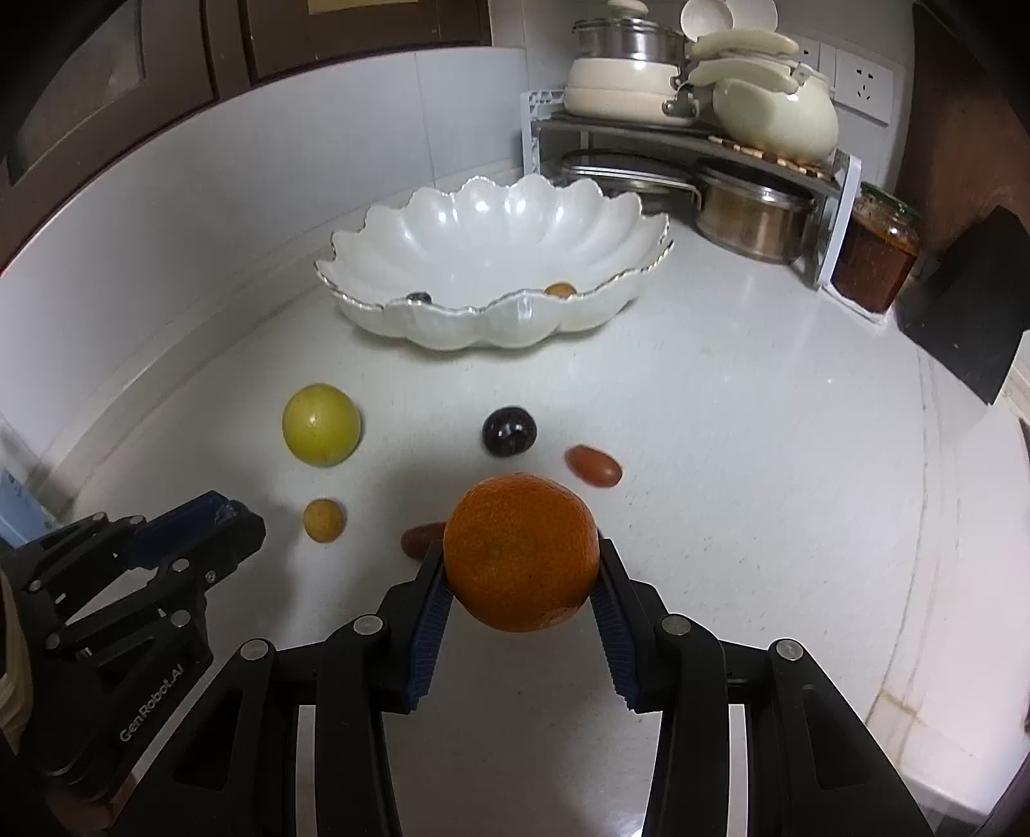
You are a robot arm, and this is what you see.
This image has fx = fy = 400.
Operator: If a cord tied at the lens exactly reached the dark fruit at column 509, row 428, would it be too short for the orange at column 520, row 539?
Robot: No
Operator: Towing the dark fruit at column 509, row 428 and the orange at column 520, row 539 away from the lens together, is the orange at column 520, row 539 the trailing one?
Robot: Yes
